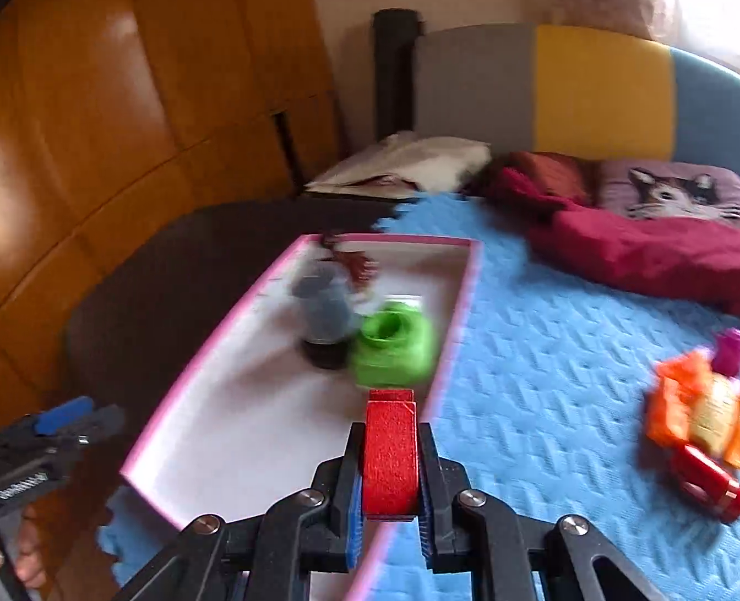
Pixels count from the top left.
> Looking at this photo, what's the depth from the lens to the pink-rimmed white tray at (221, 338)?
Approximately 270 mm.
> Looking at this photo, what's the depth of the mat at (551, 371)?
Approximately 206 mm.
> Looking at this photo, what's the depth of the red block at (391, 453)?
Approximately 91 mm.
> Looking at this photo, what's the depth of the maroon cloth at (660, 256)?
Approximately 228 mm.
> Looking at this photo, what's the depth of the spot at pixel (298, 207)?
Approximately 594 mm.
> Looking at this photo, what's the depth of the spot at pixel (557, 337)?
Approximately 227 mm.
